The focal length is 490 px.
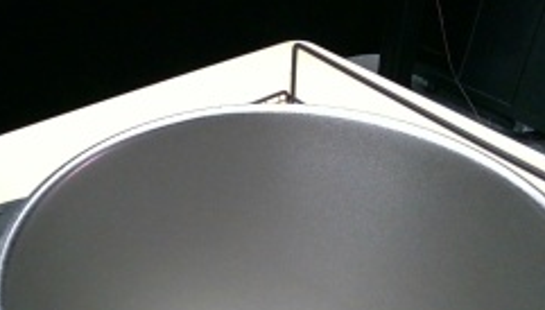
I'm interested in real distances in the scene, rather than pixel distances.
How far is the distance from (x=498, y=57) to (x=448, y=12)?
0.665 ft

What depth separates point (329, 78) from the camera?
0.564m

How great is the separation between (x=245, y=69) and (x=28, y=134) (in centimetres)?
25.6

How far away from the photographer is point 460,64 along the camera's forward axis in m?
1.672

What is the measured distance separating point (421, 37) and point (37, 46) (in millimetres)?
1219

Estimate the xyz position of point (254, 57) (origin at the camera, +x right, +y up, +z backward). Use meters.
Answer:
(-0.024, 0.119, -0.616)

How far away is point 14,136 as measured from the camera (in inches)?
18.65

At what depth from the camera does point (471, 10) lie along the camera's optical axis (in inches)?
61.92

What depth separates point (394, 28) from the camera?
61.00 inches

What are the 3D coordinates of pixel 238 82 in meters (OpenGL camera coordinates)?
(-0.040, 0.081, -0.561)

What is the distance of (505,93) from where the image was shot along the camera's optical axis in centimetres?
161.0

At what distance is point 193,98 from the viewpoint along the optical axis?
533 millimetres

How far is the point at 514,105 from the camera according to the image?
63.18 inches

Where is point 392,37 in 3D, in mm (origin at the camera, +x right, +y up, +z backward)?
(358, 356, -1569)

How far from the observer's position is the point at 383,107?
0.511 m
